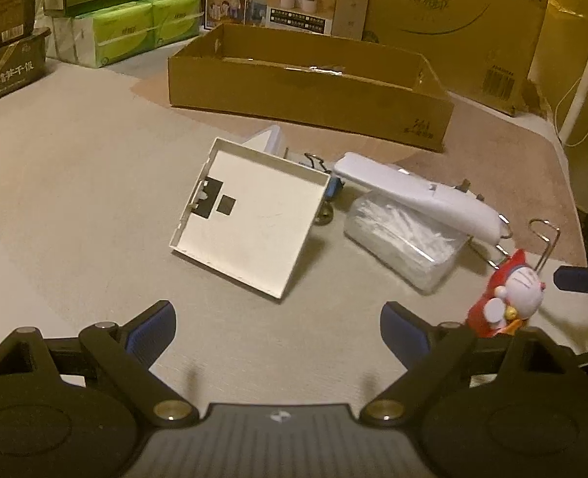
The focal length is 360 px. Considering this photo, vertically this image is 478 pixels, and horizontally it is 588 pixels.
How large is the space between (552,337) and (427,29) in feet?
1.81

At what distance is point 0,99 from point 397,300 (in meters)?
0.64

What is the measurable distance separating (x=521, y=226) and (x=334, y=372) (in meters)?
0.27

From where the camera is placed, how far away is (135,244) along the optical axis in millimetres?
253

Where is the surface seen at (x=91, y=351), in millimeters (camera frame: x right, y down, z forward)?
(-49, 28, 76)

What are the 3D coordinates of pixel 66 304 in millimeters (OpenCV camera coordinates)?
(-150, 46, 205)

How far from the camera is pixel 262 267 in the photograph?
0.24 metres

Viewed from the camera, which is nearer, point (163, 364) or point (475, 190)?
point (163, 364)

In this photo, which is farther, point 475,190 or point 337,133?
point 337,133

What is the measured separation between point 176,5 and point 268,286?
62.7 centimetres

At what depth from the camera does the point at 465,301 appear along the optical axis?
0.26m

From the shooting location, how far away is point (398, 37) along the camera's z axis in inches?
22.83

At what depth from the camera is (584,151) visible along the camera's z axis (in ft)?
2.74

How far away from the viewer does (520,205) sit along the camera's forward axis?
0.36m

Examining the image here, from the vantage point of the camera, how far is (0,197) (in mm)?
264

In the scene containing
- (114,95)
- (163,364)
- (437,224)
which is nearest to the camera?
(163,364)

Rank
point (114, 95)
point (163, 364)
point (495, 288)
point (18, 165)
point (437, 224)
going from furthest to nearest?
point (114, 95) > point (18, 165) > point (437, 224) > point (495, 288) > point (163, 364)

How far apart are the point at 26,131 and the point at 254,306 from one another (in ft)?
1.24

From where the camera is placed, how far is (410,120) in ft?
1.27

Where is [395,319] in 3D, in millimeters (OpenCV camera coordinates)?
(37, 29, 126)

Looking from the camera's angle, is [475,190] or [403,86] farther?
[403,86]

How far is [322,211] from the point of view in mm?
293

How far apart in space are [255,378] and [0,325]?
177 millimetres
